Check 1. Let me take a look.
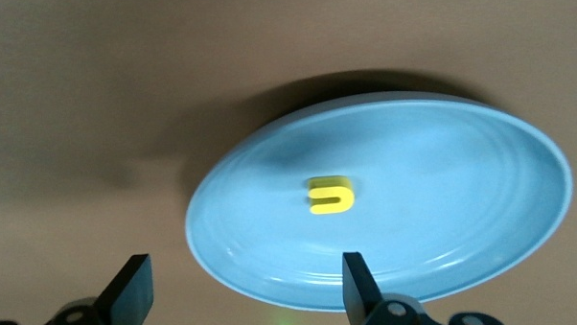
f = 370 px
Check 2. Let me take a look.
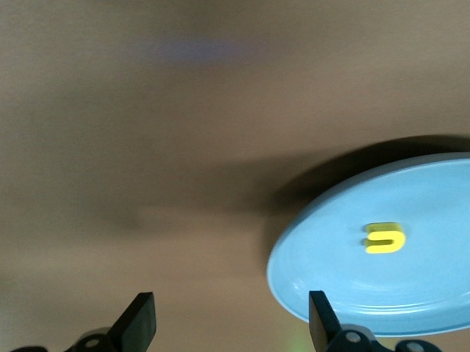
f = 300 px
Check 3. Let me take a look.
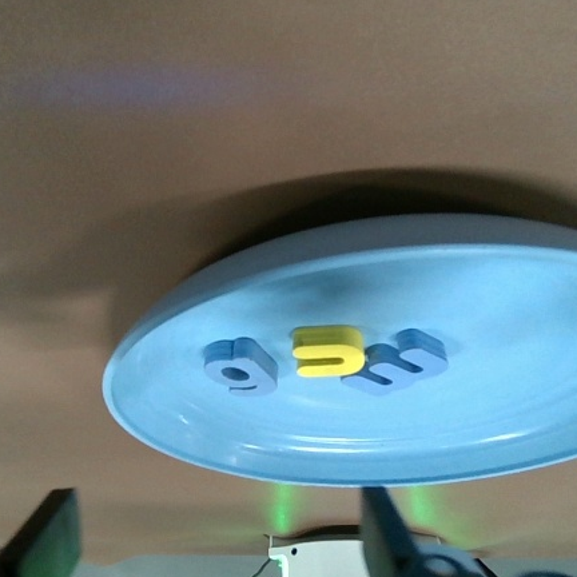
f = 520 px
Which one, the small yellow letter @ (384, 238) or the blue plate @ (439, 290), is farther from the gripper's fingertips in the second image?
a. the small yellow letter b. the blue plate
b
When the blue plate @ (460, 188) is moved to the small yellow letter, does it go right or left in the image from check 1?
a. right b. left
b
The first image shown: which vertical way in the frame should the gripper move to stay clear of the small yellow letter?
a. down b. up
a
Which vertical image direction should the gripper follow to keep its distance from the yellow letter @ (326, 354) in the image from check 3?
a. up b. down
b
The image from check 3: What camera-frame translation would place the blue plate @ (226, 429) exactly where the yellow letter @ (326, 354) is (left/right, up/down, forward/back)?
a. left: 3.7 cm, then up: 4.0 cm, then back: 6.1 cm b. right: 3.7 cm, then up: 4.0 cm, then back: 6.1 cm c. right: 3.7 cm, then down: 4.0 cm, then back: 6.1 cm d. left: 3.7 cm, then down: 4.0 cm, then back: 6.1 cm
b
